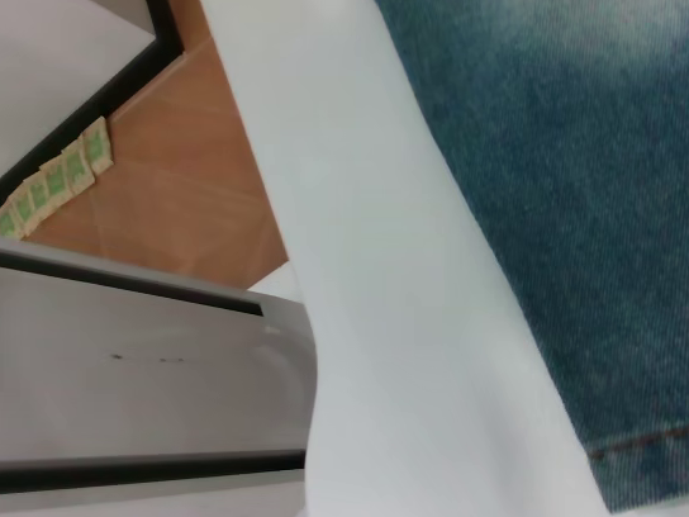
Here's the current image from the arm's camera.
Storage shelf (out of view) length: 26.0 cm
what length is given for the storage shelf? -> The storage shelf's length is given as 26.0 cm.
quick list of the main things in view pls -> denim fabric, white surface, grey-white panels with dark edges, green and cream patterned pieces, tiled floor
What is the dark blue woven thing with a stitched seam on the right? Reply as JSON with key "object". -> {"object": "denim fabric"}
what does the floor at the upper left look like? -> Orange-brown tiles
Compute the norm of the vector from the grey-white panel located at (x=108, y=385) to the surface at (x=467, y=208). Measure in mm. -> about 360 mm
